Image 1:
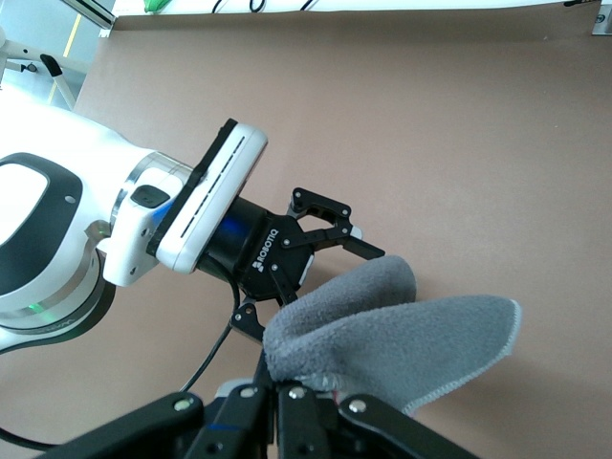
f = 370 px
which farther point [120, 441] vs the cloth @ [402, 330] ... cloth @ [402, 330]
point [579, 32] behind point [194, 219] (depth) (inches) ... 7.4
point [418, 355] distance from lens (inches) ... 6.2
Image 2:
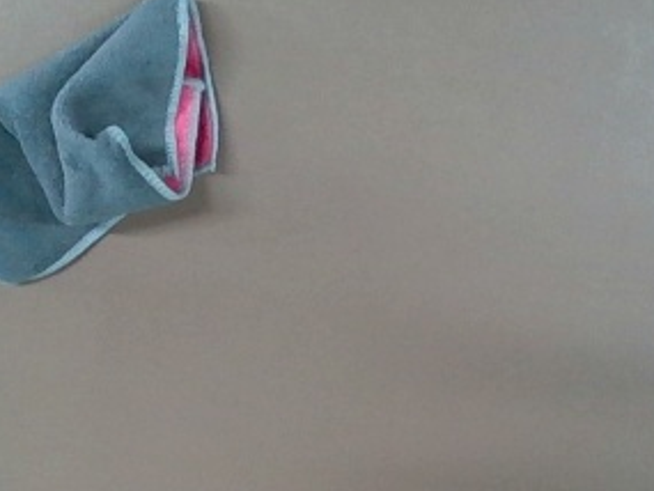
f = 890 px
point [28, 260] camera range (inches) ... 21.1
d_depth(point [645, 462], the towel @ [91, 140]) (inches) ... 5.2
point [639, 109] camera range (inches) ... 22.0
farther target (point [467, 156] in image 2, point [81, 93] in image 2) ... point [467, 156] in image 2
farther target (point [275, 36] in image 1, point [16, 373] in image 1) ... point [16, 373] in image 1
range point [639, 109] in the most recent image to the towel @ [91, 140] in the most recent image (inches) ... 12.9
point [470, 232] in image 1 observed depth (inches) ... 19.8
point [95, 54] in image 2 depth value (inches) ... 19.5
